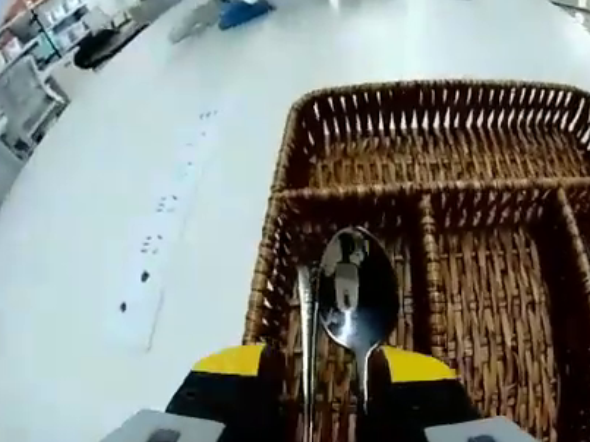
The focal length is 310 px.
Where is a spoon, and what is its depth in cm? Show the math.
Position in the image: (359, 293)
Opposite edges: (319, 319), (396, 319)
Size in pixels = 396 - 319 = 77 px
True size ≈ 3.6 cm
Distance from the camera = focal length * true size / size in pixels = 310 * 3.6 / 77 = 14.5 cm
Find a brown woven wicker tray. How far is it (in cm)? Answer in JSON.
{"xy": [521, 272], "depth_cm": 15.6}
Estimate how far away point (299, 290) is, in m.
0.174
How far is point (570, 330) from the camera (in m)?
0.116
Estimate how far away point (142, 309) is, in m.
0.201
